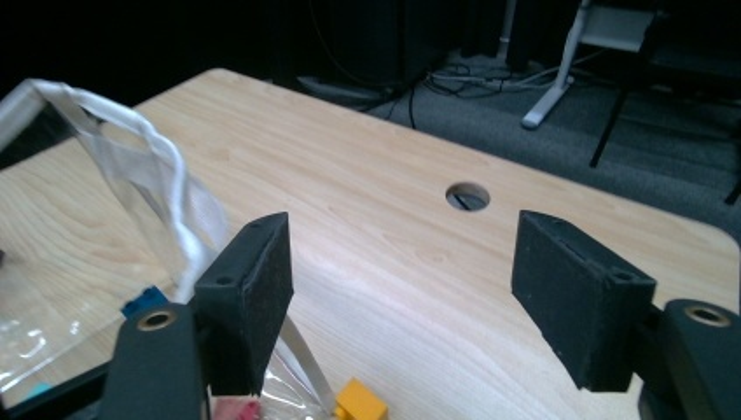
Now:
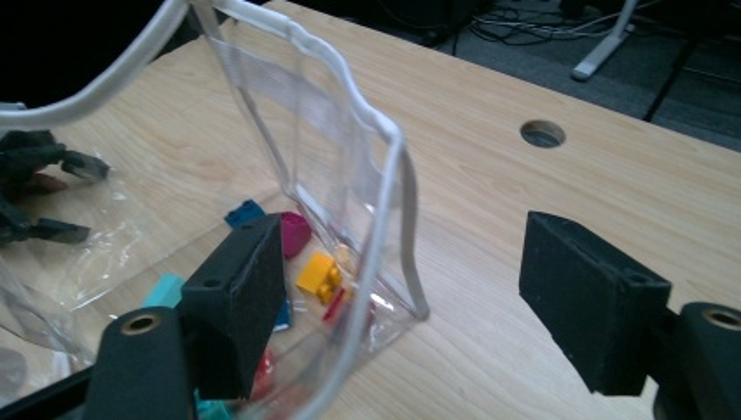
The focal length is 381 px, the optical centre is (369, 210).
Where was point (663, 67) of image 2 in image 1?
[603, 114]
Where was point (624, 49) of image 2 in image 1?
[567, 99]
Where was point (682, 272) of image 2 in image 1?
hidden
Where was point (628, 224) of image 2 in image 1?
hidden
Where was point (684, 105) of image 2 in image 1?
[625, 149]
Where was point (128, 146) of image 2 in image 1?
[36, 227]
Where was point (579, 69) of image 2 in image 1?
[528, 118]
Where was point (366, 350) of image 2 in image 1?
out of view
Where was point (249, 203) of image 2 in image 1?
[150, 291]
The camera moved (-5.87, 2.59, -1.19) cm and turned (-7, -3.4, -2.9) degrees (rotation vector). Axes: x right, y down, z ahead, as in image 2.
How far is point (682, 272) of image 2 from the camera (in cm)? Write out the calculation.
Match in image 1: hidden, so can't triangulate
Estimated depth ≈ 31.4 cm
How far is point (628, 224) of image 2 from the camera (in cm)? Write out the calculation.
Match in image 1: hidden, so can't triangulate
Estimated depth ≈ 34.7 cm
